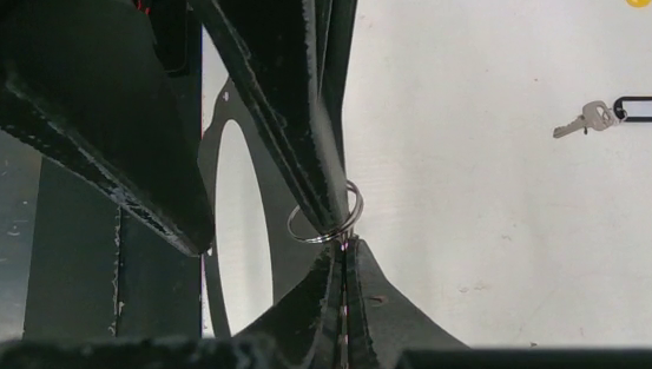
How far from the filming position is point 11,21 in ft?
0.309

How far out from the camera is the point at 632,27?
432 millimetres

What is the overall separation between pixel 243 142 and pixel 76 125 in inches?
11.95

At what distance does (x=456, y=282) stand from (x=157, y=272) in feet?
0.728

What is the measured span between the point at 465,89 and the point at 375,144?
0.090 metres

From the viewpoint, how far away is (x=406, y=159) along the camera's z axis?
402 millimetres

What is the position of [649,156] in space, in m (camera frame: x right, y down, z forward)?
(0.260, -0.023, 0.395)

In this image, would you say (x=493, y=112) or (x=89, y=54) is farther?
(x=493, y=112)

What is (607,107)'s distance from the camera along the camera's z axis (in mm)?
409

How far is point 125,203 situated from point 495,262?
0.307 m

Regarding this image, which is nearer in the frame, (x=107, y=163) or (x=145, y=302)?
(x=107, y=163)

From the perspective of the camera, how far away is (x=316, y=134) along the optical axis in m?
0.112

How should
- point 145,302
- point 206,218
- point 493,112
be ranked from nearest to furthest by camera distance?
point 206,218 → point 145,302 → point 493,112

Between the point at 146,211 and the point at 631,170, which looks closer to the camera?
the point at 146,211

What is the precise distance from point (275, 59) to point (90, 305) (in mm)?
343

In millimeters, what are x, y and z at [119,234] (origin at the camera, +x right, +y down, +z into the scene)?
(-156, 38, 393)

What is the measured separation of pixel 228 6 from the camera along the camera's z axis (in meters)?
0.086

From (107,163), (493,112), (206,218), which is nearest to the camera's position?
(107,163)

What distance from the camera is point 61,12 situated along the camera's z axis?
4.21 inches

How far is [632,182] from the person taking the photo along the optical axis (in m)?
0.389

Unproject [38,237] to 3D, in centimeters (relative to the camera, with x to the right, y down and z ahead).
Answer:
(-21.8, 4.0, 39.5)

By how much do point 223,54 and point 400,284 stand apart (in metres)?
0.301

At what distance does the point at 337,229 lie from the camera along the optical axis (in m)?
0.143
